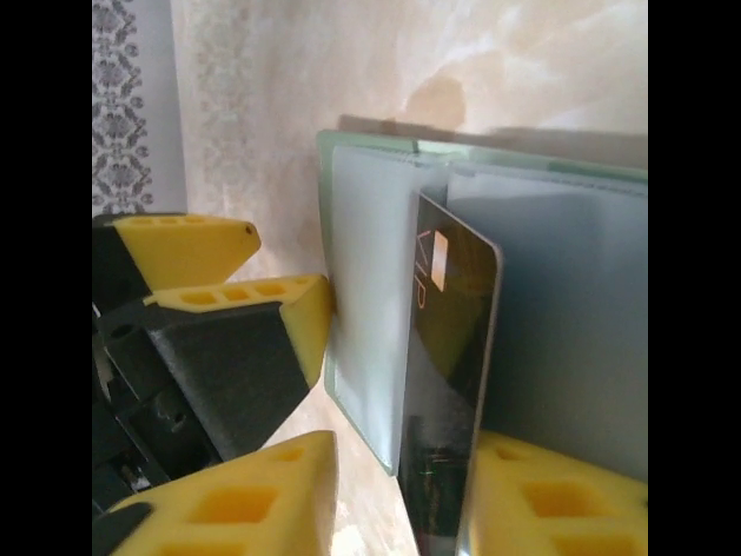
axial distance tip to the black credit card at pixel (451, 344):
1.3 cm
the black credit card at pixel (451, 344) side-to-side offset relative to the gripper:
1.1 cm to the right
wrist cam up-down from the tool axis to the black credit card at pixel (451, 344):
1.8 cm up
